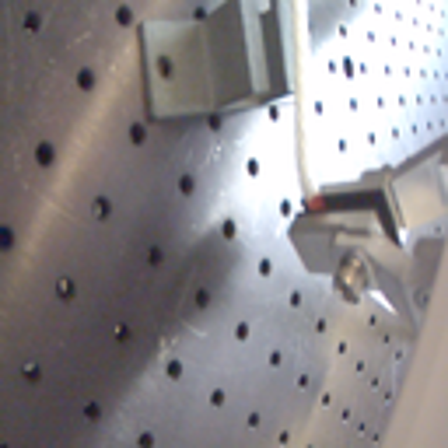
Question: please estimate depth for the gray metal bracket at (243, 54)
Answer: 125 millimetres

